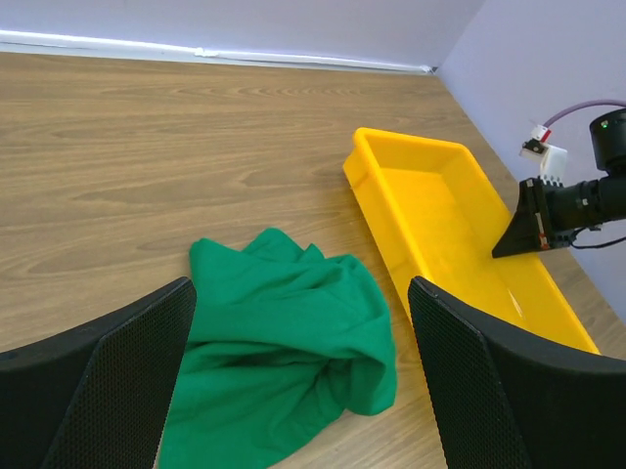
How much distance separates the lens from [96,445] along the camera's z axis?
0.084m

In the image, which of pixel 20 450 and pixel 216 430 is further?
pixel 216 430

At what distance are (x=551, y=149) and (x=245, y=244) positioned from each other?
0.425 meters

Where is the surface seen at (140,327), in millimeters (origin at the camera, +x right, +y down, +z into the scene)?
(-48, 24, 105)

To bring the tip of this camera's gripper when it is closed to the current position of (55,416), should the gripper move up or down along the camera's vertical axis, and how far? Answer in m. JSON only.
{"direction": "down", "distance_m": 0.017}

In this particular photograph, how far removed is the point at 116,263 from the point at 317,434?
10.14 inches

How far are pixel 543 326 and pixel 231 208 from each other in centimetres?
43.8

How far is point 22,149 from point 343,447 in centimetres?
46.1

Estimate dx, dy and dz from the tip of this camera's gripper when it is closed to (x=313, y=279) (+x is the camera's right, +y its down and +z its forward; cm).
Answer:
(0.3, 2.1, 20.5)

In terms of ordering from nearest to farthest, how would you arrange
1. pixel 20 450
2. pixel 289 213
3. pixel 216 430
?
1. pixel 20 450
2. pixel 216 430
3. pixel 289 213

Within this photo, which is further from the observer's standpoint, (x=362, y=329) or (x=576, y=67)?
(x=576, y=67)

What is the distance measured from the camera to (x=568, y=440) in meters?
0.060

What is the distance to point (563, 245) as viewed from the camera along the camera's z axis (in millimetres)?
504

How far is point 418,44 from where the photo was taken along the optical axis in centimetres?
81.3

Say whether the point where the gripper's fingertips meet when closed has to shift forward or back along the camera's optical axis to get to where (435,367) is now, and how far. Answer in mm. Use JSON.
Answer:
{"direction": "back", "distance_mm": 30}

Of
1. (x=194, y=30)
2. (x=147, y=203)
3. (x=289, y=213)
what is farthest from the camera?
(x=194, y=30)

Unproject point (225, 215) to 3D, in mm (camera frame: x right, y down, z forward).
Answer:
(-109, -30, 462)

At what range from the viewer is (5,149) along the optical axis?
0.403m

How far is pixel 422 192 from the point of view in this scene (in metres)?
0.611

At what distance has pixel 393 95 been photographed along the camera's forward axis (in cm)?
75.0

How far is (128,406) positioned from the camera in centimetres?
9.8

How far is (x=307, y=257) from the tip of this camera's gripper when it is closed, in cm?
27.6

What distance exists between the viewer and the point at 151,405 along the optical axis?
0.111 meters

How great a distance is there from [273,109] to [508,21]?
0.533 metres

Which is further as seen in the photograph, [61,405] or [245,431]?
[245,431]

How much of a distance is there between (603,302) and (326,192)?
0.522m

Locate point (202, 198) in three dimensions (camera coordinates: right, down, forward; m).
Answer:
(-0.137, -0.050, 0.463)
